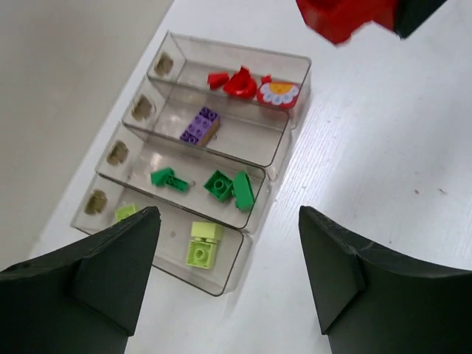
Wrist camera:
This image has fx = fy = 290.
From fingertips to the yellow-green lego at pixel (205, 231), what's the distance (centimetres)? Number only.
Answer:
22.8
